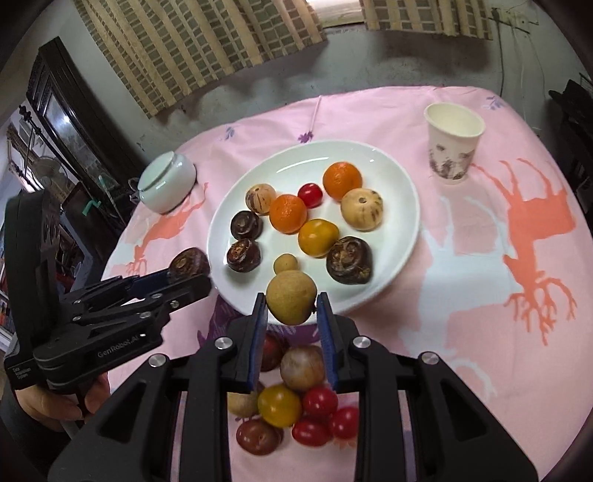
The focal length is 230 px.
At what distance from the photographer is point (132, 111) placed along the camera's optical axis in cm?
91.4

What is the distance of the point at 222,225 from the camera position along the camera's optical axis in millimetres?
304

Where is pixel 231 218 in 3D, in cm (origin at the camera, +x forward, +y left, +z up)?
(31.4, 8.8, 3.4)

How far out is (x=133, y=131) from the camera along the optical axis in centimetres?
103.6

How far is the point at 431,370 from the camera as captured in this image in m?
0.056

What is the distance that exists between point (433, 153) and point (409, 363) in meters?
0.242

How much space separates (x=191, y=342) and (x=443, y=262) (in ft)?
1.000

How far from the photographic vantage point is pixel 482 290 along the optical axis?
0.517 ft

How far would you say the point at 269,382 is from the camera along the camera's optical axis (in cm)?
19.6

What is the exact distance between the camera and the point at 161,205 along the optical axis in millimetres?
412

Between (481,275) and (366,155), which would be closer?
(481,275)

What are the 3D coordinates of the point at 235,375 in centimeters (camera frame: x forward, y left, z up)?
(6.3, 1.9, -4.3)

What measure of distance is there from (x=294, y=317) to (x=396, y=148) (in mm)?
290

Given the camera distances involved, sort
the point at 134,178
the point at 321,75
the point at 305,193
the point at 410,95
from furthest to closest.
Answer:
1. the point at 134,178
2. the point at 321,75
3. the point at 410,95
4. the point at 305,193

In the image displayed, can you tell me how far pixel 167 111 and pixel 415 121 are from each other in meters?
1.186

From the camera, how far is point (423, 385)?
5.3cm

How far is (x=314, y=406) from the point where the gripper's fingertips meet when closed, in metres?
0.100

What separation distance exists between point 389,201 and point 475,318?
0.519 ft

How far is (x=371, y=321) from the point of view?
0.195m

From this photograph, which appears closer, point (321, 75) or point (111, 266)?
point (111, 266)

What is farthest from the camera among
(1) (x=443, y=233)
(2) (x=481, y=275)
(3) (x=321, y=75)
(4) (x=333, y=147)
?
(3) (x=321, y=75)

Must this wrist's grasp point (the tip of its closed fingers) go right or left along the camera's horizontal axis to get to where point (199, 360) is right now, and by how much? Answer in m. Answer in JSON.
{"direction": "left", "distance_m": 0.033}

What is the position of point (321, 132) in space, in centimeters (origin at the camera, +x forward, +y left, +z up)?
(36.2, -4.7, 19.1)

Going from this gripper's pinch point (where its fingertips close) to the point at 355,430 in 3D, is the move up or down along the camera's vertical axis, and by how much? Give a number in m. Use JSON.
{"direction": "down", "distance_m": 0.112}

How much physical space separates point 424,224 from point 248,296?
208 millimetres

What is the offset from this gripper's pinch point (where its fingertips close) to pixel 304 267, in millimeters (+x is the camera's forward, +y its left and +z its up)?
(118, -10, 10)

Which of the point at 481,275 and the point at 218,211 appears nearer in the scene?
the point at 481,275
